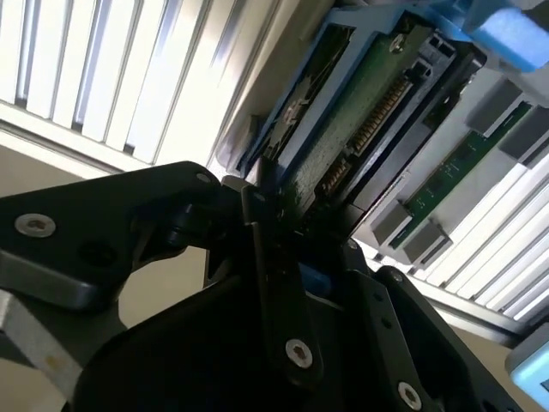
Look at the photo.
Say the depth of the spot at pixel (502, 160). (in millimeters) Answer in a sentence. The spot at pixel (502, 160) sits about 258 mm away.
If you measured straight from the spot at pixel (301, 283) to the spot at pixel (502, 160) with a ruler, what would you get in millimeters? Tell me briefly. 247 mm
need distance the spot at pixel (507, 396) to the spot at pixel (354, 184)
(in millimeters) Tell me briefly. 69 mm or so.
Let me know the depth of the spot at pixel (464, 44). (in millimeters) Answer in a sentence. The depth is 95 mm.
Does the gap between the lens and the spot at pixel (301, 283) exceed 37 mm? yes
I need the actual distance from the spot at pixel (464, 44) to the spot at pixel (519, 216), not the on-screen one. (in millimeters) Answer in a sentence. They're about 261 mm apart.
